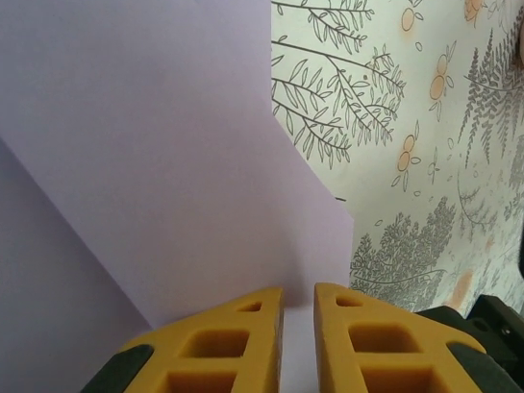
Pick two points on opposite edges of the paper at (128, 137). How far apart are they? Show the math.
Physical size: about 4.4 cm
Edges: (48, 196), (237, 60)
Size in the image = sqrt((237 - 48)^2 + (196 - 60)^2) = 233 px
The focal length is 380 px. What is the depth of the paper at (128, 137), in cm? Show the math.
Depth = focal length * physical size / size in the image = 380 * 4.4 / 233 = 7.2 cm
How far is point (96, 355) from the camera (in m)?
0.082
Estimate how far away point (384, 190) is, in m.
0.159
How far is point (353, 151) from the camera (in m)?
0.135
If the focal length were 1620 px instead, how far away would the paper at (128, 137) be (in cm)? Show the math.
Depth = focal length * physical size / size in the image = 1620 * 4.4 / 233 = 30.6 cm
